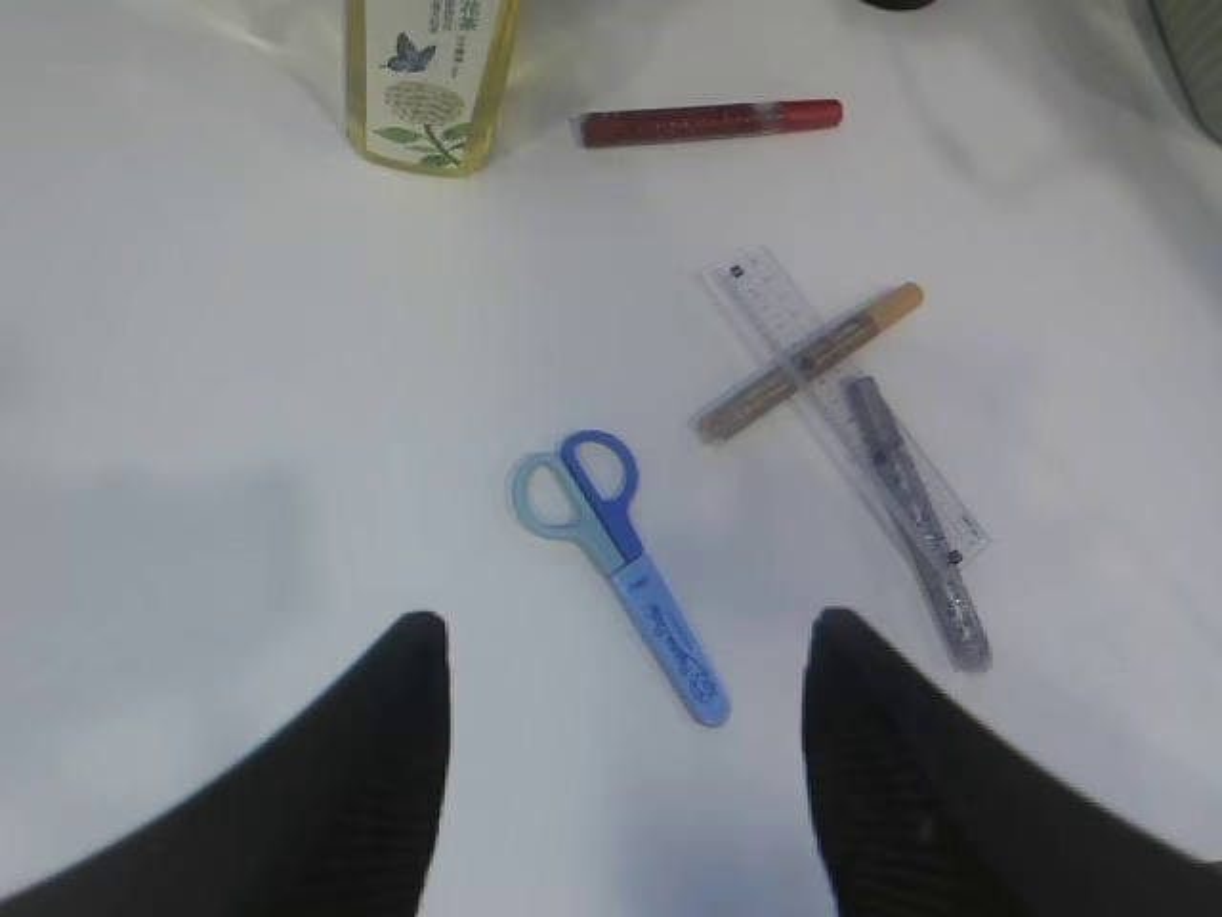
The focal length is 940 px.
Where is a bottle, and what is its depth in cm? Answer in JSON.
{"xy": [426, 58], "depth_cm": 32.9}
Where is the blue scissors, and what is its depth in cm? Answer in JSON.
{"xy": [600, 526], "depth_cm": 36.0}
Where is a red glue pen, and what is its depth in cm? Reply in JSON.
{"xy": [707, 123], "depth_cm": 43.1}
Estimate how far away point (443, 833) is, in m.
0.32
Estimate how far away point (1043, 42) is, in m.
0.52
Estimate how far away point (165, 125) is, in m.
0.37
